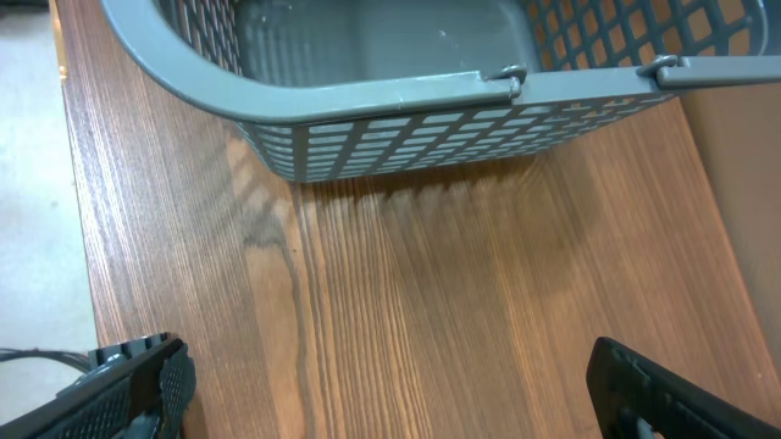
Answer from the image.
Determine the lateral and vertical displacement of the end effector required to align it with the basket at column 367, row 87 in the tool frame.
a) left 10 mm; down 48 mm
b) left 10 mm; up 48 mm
b
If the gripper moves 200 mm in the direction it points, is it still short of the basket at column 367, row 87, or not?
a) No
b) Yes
a
